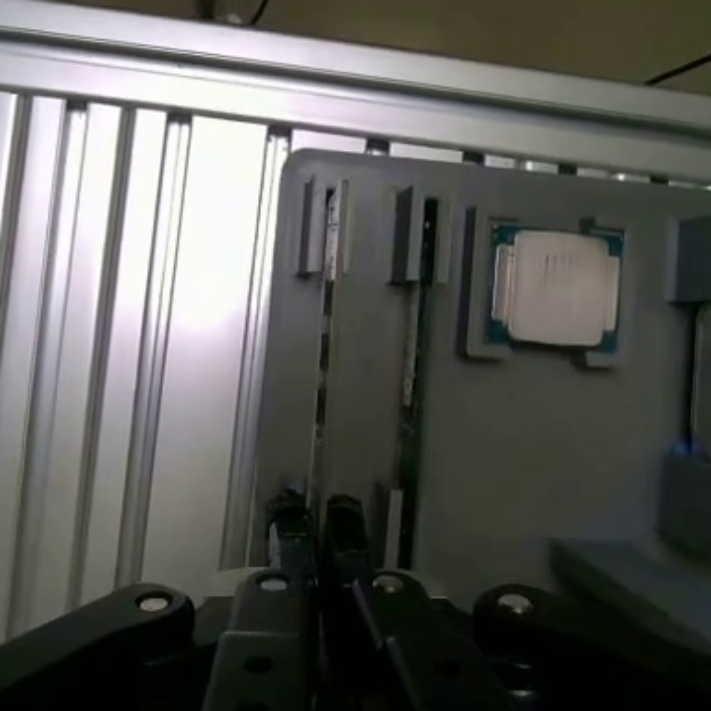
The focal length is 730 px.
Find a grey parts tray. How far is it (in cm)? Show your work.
Location: (516, 447)
Edges: (266, 363), (685, 406)
Size in the image = sqrt((685 - 266)^2 + (406 - 363)^2) = 421 px
Physical size ≈ 16.7 cm
Depth = focal length * physical size / size in the image = 730 * 16.7 / 421 = 29.0 cm
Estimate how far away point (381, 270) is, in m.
0.278
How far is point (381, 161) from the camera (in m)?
0.281
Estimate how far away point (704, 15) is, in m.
1.227
